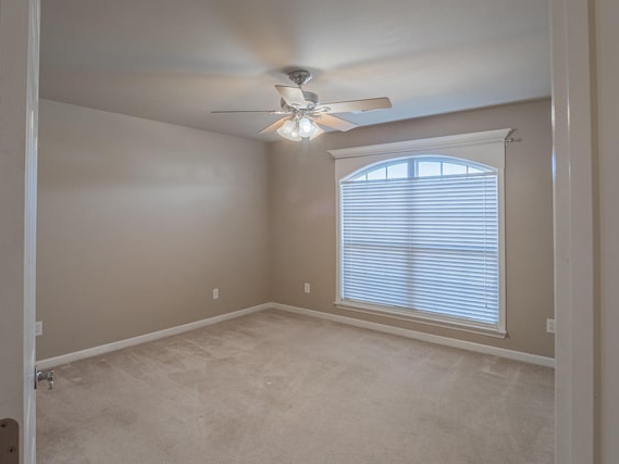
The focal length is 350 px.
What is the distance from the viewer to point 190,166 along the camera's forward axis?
430 cm

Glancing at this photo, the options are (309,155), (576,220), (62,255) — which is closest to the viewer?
(576,220)

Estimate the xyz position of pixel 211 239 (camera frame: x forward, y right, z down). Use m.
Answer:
(4.55, -1.27, 0.10)

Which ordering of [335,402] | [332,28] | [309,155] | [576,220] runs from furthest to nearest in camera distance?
[309,155] → [335,402] → [332,28] → [576,220]

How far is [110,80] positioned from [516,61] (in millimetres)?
2977

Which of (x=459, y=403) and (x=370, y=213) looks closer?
(x=459, y=403)

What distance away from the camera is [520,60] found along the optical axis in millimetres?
2461

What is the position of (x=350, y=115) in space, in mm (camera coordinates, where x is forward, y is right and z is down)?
(3694, 425, -1211)

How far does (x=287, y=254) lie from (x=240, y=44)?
333 centimetres

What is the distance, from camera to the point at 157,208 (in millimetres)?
3980

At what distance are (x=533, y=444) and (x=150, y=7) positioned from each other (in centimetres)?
327

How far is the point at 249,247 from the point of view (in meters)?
5.06

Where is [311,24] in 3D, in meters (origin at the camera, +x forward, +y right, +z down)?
(1.98, 0.01, -1.16)

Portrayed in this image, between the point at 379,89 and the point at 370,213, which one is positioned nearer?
the point at 379,89

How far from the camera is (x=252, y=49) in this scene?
2.23 m

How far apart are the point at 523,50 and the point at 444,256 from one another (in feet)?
7.02

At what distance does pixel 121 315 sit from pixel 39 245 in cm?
105

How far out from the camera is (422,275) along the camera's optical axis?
4041mm

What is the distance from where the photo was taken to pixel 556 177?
64 centimetres

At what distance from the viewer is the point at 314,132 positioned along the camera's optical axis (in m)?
2.82

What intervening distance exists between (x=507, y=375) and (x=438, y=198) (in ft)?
5.93

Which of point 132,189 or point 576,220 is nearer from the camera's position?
point 576,220

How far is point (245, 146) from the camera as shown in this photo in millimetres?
4928
